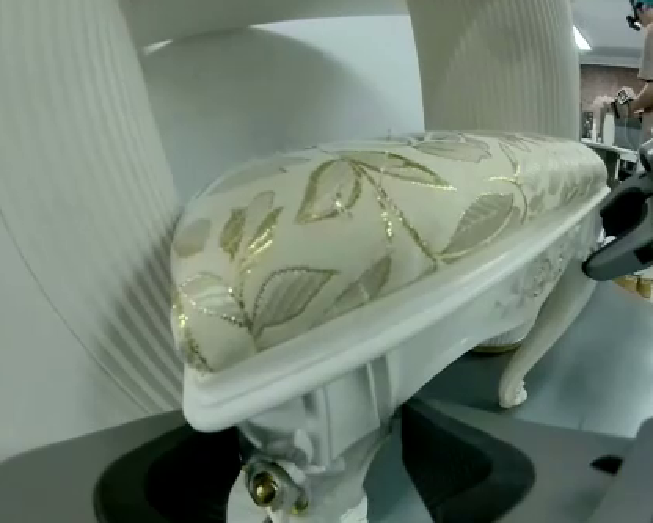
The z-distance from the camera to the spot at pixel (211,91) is 381 mm.
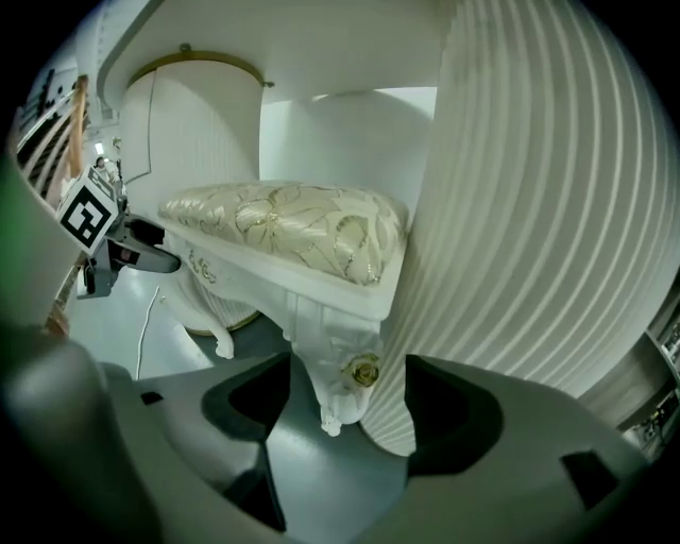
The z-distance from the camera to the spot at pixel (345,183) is 446 mm.
